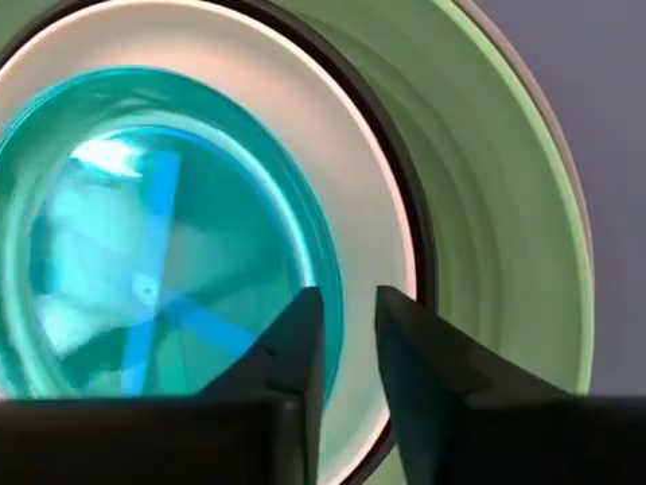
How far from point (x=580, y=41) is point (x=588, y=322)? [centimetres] Close to 9.6 cm.
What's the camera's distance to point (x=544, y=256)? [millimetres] Point (x=544, y=256) sits about 132 mm away.
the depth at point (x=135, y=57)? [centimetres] It's 14.9 cm away.
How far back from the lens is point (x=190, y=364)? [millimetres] It's about 175 mm away.
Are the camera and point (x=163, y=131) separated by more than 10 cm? Yep.
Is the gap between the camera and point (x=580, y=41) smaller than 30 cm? Yep.
